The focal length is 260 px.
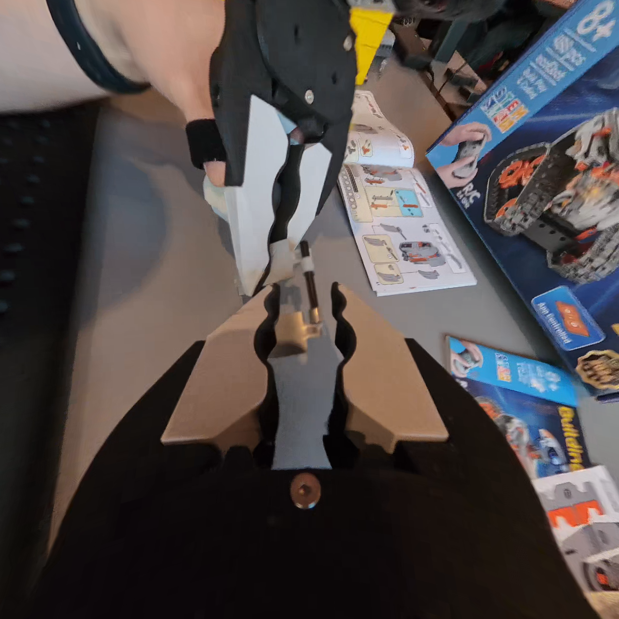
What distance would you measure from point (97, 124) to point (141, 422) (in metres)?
0.337

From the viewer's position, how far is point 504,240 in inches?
10.51

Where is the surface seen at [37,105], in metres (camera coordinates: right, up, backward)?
(-0.226, 0.170, -0.216)

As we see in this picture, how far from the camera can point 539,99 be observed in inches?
9.80

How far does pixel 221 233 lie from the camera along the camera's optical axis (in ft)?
0.787

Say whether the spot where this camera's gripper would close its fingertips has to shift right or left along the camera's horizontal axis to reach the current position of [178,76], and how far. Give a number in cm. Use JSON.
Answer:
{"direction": "left", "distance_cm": 7.3}

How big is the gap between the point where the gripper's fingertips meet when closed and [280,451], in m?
0.110

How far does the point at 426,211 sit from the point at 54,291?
35.9 centimetres

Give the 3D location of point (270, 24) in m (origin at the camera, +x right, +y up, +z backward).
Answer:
(-0.017, 0.126, -0.115)

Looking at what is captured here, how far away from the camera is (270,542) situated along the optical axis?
4.4cm

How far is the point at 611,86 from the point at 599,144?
46 mm

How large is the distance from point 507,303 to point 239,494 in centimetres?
32.6

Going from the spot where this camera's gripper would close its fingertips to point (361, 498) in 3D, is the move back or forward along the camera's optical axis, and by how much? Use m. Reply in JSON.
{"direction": "back", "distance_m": 0.104}

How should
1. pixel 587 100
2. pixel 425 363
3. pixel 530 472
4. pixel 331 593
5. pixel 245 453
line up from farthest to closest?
pixel 587 100 > pixel 530 472 > pixel 425 363 > pixel 245 453 > pixel 331 593

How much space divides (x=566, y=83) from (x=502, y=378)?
273mm

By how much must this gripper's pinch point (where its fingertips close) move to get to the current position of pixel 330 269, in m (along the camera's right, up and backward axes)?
(0.022, 0.026, -0.097)

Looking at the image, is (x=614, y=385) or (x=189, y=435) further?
(x=614, y=385)

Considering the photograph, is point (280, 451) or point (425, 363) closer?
point (425, 363)

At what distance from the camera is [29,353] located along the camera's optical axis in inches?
5.88

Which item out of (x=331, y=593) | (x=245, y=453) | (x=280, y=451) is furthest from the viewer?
(x=280, y=451)

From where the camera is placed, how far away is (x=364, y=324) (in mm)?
102

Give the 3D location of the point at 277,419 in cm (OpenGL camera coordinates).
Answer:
(-2.2, -7.6, -17.9)

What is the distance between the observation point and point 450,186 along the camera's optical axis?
31.1cm

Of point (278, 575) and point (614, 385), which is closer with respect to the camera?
point (278, 575)

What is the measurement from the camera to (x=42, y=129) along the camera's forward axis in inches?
8.62

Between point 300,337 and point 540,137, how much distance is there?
0.996ft

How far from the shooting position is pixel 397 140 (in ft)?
1.136
